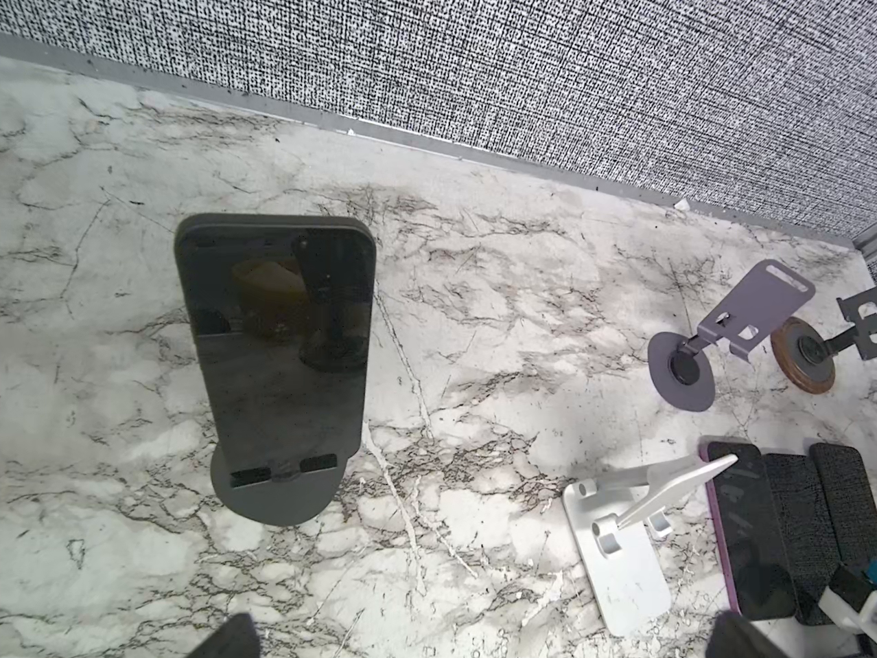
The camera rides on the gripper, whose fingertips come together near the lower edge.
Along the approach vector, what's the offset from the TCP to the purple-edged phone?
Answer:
239 mm.
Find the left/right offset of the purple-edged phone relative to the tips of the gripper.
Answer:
Right by 246 mm.
